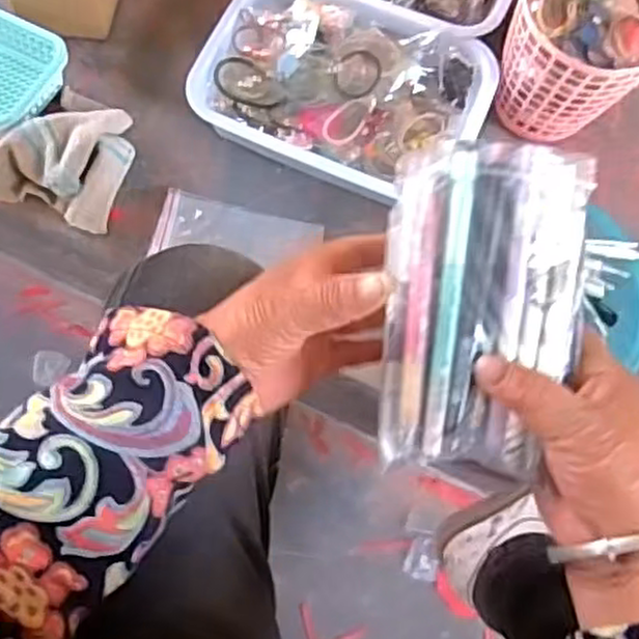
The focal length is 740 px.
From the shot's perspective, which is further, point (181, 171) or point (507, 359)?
point (181, 171)

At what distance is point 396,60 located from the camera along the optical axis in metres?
0.772

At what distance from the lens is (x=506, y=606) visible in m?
0.648

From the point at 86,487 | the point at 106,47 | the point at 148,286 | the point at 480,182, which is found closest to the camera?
the point at 86,487

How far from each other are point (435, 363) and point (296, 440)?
513 mm

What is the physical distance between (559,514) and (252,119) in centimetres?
52.1

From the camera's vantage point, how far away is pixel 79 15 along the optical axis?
0.767 m

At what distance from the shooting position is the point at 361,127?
74.6 cm

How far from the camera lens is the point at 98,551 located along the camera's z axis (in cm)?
33.4

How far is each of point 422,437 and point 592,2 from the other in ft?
1.800

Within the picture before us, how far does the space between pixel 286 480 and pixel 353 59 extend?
46.6cm

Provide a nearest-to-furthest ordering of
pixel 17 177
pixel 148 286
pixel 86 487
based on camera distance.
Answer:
pixel 86 487 < pixel 148 286 < pixel 17 177

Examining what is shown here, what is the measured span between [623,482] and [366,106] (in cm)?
50.1

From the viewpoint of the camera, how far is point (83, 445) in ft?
1.088

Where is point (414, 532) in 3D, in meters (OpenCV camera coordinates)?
(0.104, 0.243, 0.879)

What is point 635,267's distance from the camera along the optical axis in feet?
2.368

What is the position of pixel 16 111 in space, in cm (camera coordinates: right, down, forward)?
(-32.2, -22.1, 73.8)

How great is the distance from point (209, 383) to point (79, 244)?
1.484 feet

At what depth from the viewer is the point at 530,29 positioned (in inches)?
28.08

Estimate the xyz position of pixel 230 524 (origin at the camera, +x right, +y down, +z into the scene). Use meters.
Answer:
(-0.054, 0.122, 0.443)

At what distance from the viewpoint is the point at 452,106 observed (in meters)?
0.778

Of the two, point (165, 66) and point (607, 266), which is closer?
point (607, 266)

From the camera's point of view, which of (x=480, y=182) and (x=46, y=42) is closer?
(x=480, y=182)
